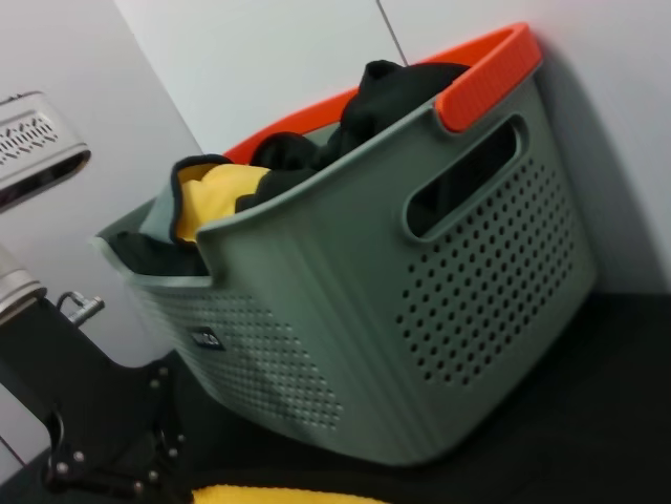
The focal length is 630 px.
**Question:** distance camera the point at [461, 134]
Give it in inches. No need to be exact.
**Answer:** 15 in, roughly.

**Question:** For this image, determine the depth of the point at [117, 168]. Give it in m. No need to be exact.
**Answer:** It's about 0.80 m away.

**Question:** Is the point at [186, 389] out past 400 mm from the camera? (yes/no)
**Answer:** Yes

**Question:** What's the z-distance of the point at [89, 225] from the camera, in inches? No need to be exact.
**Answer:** 30 in, roughly.

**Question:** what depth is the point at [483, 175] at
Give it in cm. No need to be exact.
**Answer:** About 41 cm from the camera.

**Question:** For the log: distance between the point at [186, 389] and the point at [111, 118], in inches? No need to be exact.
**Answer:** About 14 in apart.

